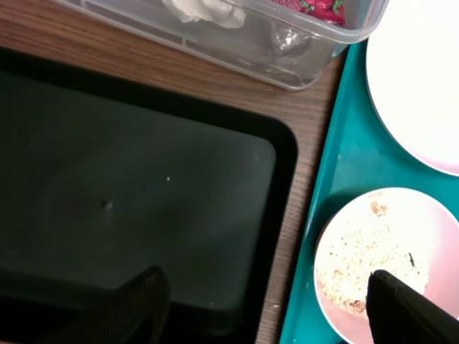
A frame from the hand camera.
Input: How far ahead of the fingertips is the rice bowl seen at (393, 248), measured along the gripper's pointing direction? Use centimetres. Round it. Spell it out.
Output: Thirteen centimetres.
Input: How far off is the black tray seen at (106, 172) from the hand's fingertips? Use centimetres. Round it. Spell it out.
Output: Twenty centimetres.
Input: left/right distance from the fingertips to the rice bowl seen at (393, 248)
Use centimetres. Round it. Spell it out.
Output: Ten centimetres to the right.
